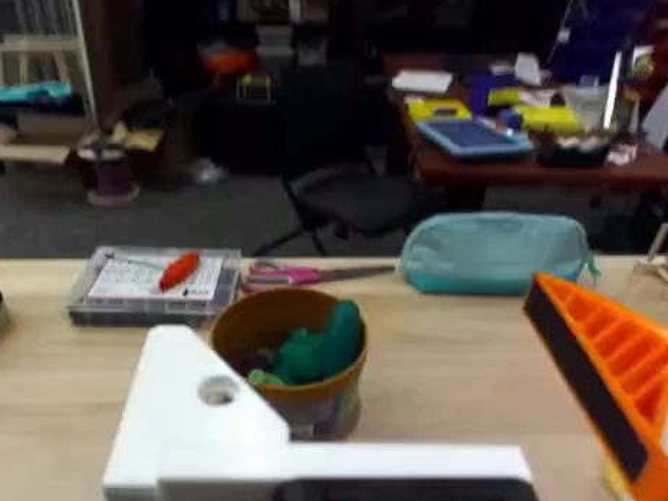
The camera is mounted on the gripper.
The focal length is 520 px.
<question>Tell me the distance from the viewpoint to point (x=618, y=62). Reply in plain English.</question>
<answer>5.3 ft from the camera.</answer>
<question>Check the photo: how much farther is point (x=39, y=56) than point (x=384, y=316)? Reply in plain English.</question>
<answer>9.2 ft more distance.</answer>
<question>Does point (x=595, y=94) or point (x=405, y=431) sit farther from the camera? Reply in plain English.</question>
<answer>Point (x=595, y=94) is further.</answer>
